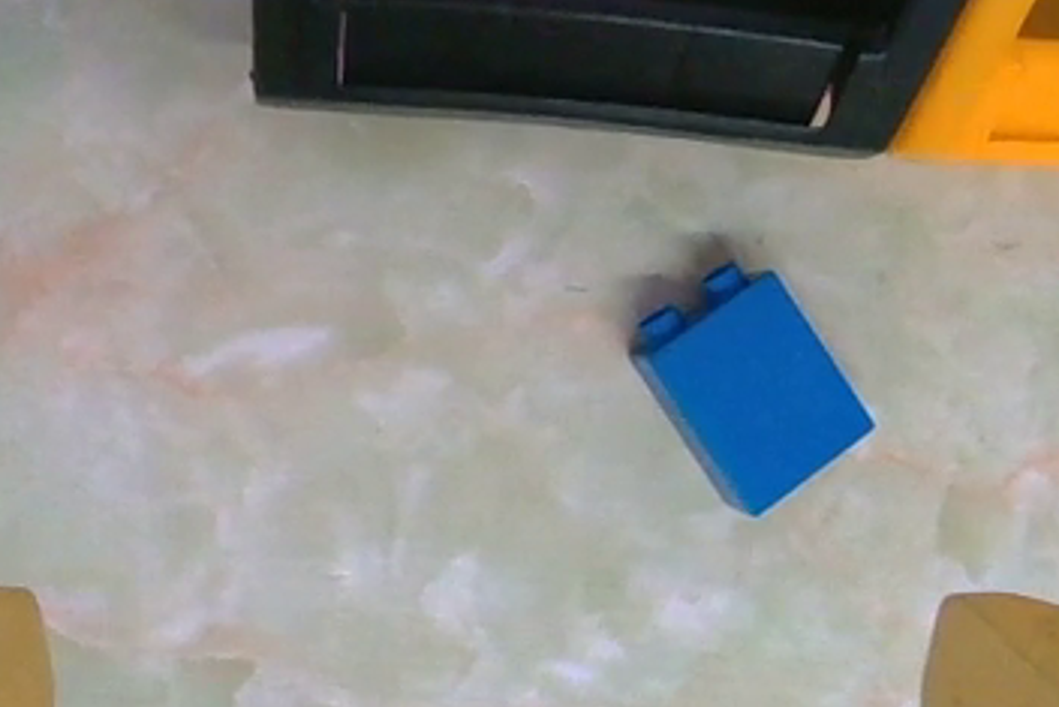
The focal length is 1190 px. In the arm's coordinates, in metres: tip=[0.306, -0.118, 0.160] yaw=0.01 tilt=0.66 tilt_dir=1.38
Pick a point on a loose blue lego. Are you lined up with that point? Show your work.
Loose blue lego: at (750, 392)
Where the gripper would land if it went straight down: (379, 447)
Gap right in the image ≈ 0.072 m
Gap up in the image ≈ 0.012 m
Image right, in the arm's axes = (cos(yaw), sin(yaw)) = (cos(0.01), sin(0.01)) = (1.000, 0.010)
Image up, in the arm's axes = (-sin(yaw), cos(yaw)) = (-0.010, 1.000)
Move = gap right × image right + gap up × image up = 0.072 × (1.000, 0.010) + 0.012 × (-0.010, 1.000) = (0.072, 0.013) m
New position = tip + move = (0.306, -0.118) + (0.072, 0.013) = (0.378, -0.105) m
Distance to move = √(0.072² + 0.013²) = 0.073 m
Lined up (within 0.02 m)? 0.073 ≥ 0.02, so no
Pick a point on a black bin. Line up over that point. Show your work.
Black bin: at (564, 61)
Where the gripper would land if it went straight down: (379, 447)
Gap right in the image ≈ 0.029 m
Gap up in the image ≈ 0.071 m
Image right, in the arm's axes = (cos(yaw), sin(yaw)) = (cos(0.01), sin(0.01)) = (1.000, 0.010)
Image up, in the arm's axes = (-sin(yaw), cos(yaw)) = (-0.010, 1.000)
Move = gap right × image right + gap up × image up = 0.029 × (1.000, 0.010) + 0.071 × (-0.010, 1.000) = (0.028, 0.071) m
New position = tip + move = (0.306, -0.118) + (0.028, 0.071) = (0.334, -0.047) m
Distance to move = √(0.028² + 0.071²) = 0.076 m
Lined up before moving (within 0.02 m)? 0.076 ≥ 0.02, so no
